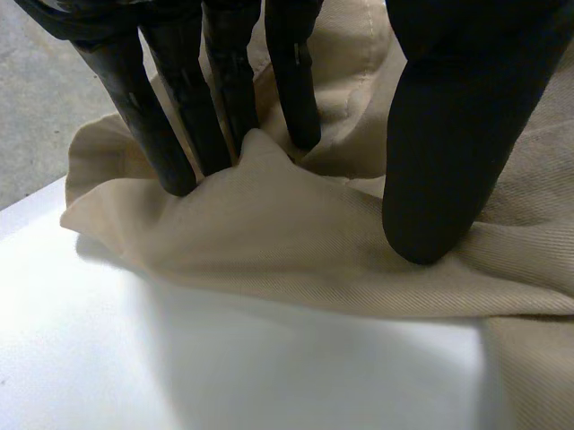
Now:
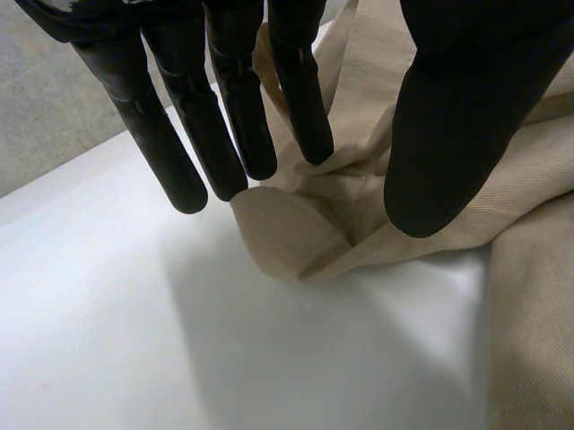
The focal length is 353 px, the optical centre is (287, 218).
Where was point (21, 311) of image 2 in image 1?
out of view
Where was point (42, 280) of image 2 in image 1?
out of view
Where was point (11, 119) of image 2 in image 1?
out of view
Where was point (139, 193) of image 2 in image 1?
out of view
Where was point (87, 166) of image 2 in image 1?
out of view
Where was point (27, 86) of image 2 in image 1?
out of view
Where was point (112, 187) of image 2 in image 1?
out of view
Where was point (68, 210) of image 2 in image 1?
out of view
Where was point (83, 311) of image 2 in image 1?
out of view
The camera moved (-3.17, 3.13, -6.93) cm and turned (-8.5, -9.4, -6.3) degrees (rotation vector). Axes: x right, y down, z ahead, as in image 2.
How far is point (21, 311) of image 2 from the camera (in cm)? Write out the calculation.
Match in image 1: out of view, so can't triangulate
Estimated depth ≈ 21.2 cm
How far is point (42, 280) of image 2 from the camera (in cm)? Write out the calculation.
Match in image 1: out of view, so can't triangulate
Estimated depth ≈ 23.3 cm
